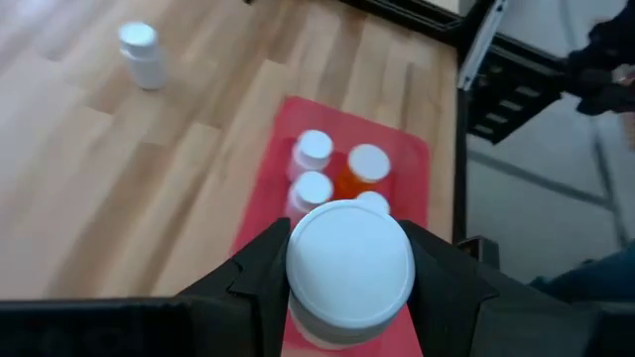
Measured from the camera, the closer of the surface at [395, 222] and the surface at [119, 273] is the surface at [395, 222].
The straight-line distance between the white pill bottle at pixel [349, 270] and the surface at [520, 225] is 1750 mm.
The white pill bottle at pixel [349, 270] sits 87 mm from the camera.
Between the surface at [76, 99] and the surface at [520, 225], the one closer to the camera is the surface at [76, 99].
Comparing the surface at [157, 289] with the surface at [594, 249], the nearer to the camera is the surface at [157, 289].
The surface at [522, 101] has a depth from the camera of 660 mm.
